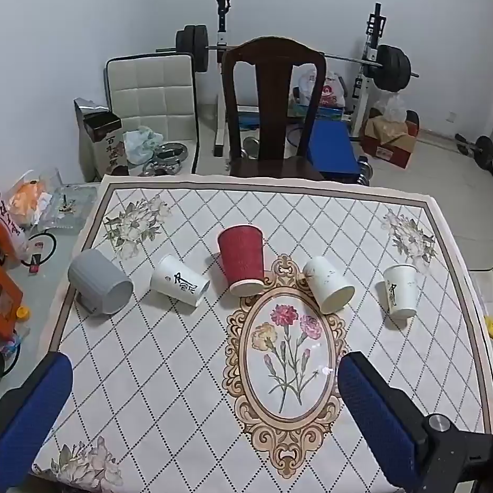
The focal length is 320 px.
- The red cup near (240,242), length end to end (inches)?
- Around 5.0 inches.
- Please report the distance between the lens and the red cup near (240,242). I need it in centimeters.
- Around 56.9 centimeters.
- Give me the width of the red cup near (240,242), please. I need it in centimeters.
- Around 7.5 centimeters.
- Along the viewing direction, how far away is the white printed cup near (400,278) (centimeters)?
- Around 52.1 centimeters.
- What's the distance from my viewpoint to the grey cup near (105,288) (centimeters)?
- Around 52.5 centimeters.
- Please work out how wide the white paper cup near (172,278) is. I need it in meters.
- Around 0.060 meters.
